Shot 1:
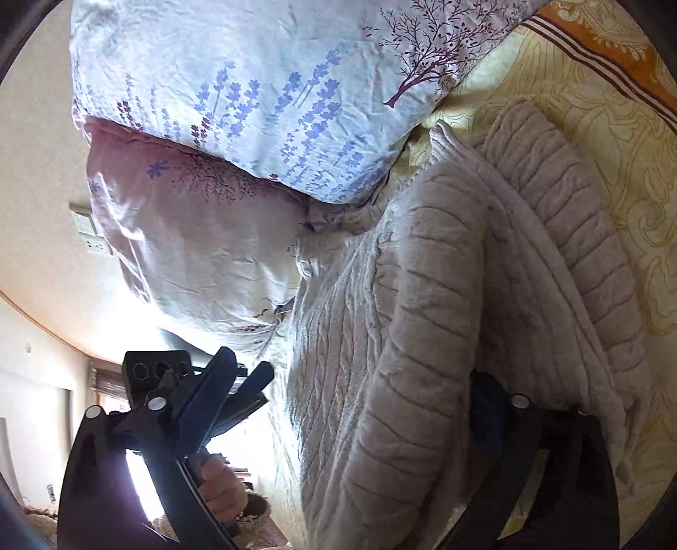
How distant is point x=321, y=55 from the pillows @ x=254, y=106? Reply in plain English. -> That's roughly 6 centimeters.
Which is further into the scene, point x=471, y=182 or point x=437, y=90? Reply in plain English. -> My answer is point x=437, y=90.
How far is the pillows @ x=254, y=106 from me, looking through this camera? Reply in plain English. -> About 15 centimeters from the camera.
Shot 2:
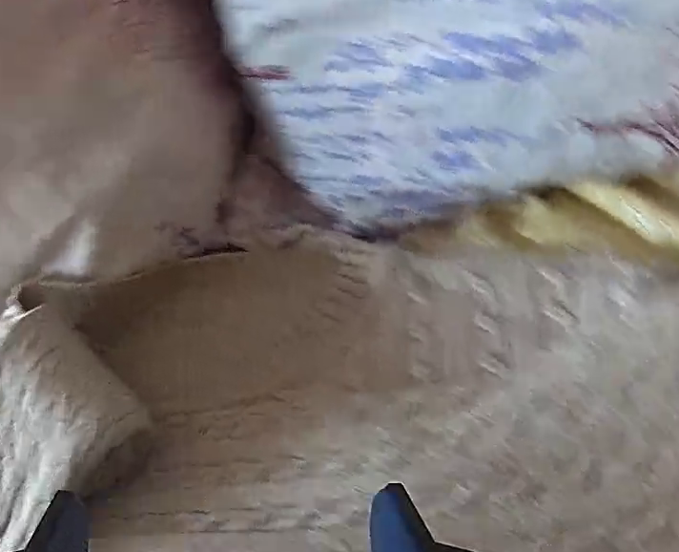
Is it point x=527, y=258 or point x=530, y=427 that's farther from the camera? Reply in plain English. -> Point x=527, y=258 is the farther one.
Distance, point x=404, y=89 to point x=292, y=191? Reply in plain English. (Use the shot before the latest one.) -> I get 18 centimeters.
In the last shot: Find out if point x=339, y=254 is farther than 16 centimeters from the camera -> Yes.
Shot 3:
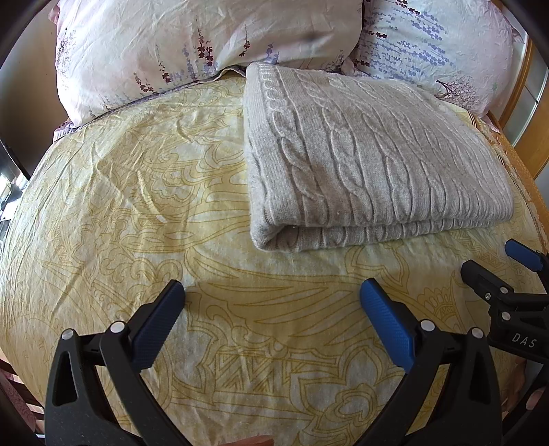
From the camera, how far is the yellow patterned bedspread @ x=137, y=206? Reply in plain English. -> It's about 14 centimeters away.
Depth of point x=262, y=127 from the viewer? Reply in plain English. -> 12 centimeters, roughly.
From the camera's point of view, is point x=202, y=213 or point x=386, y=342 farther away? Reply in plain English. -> Point x=202, y=213 is the more distant one.
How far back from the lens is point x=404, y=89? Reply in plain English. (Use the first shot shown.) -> It's about 13 centimeters away.
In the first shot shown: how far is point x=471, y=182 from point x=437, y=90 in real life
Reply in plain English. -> Roughly 9 centimeters.
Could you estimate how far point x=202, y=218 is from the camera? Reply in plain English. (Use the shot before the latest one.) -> 27 centimeters, roughly.
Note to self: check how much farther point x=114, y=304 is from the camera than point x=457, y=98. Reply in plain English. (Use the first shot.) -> Something like 50 centimeters.
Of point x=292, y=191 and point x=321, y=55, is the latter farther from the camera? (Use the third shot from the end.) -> No.
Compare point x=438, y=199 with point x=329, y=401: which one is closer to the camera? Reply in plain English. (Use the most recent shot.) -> The nearer one is point x=329, y=401.
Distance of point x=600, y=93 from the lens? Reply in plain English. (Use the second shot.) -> Somewhere near 18 centimeters.
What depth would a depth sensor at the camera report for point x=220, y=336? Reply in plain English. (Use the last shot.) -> About 10 centimeters.
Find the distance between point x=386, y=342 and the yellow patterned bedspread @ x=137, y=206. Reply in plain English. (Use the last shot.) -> It's about 18 centimeters.
